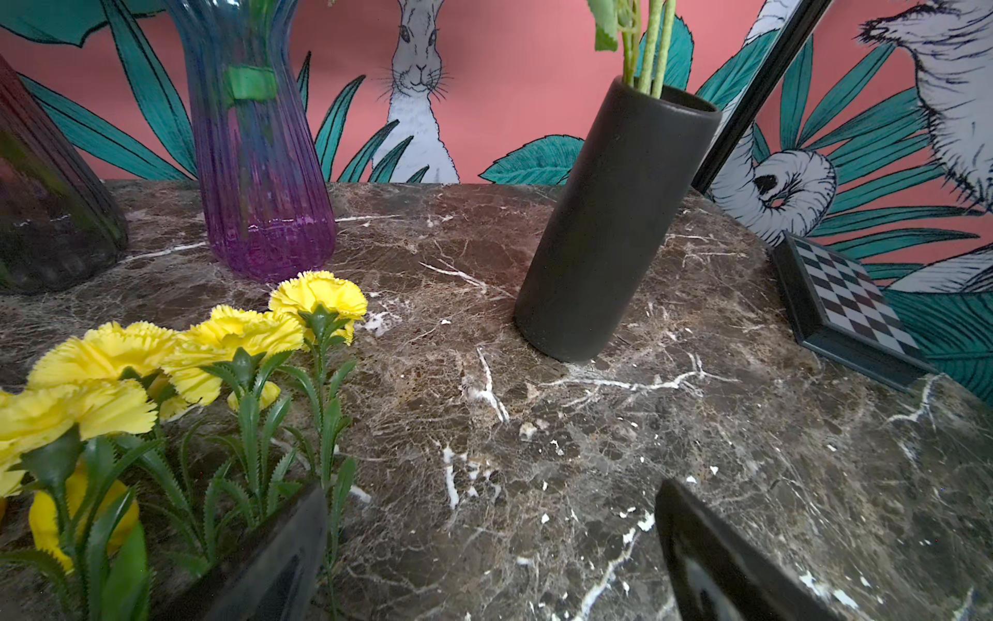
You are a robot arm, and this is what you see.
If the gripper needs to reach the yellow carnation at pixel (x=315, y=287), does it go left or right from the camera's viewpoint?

left

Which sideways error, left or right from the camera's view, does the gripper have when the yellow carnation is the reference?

right

